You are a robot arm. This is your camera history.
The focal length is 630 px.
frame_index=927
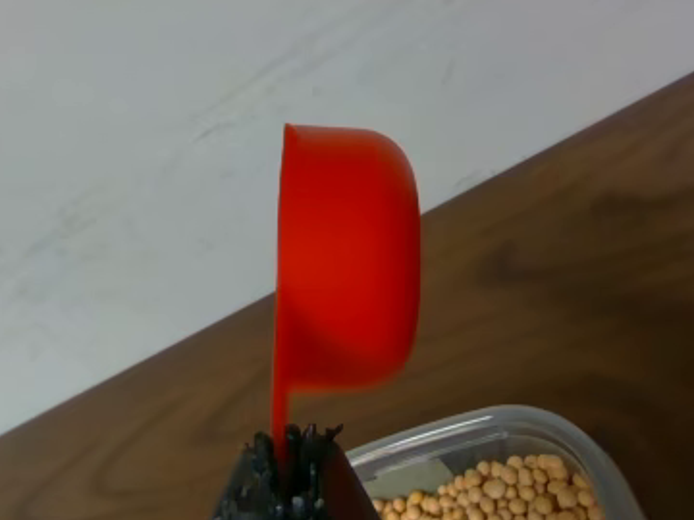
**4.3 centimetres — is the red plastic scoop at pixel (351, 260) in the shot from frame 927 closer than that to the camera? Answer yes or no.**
No

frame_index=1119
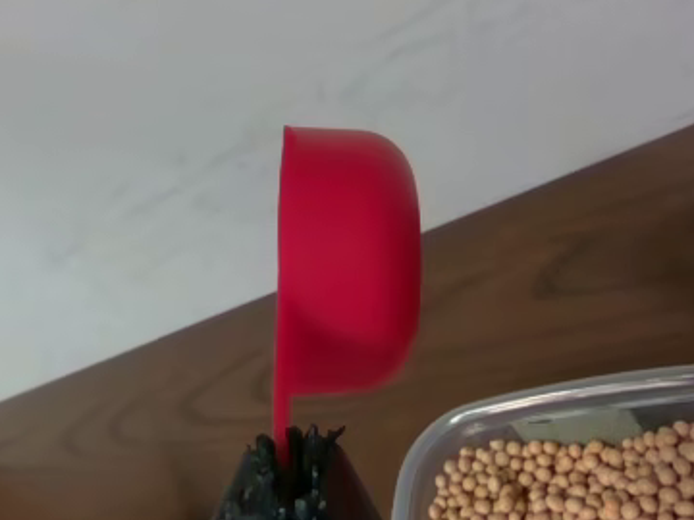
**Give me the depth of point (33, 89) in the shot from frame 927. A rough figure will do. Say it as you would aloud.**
Thirty-eight centimetres

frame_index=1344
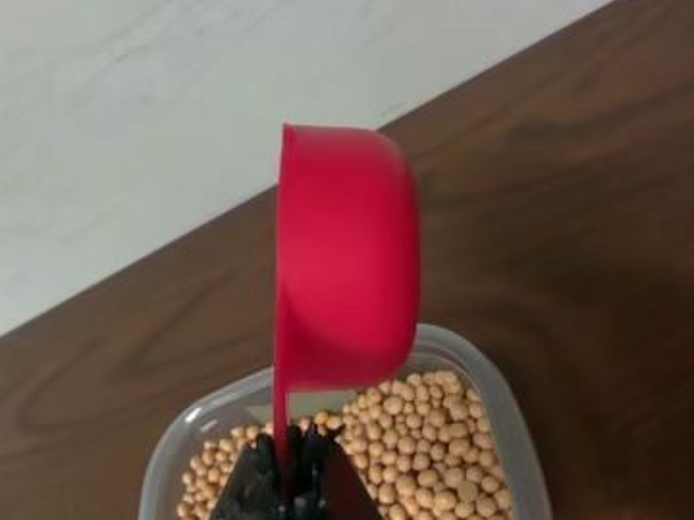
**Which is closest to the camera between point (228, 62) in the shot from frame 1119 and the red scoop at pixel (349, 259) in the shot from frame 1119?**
The red scoop at pixel (349, 259) in the shot from frame 1119

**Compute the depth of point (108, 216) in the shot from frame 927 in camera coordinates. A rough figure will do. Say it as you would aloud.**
Forty-four centimetres

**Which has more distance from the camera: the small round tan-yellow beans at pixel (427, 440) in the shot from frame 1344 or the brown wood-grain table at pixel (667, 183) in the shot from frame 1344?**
The brown wood-grain table

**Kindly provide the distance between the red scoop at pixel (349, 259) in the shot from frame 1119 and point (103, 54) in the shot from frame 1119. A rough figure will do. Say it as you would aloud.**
Forty-one centimetres

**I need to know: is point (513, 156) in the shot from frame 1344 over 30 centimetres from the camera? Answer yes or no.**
Yes

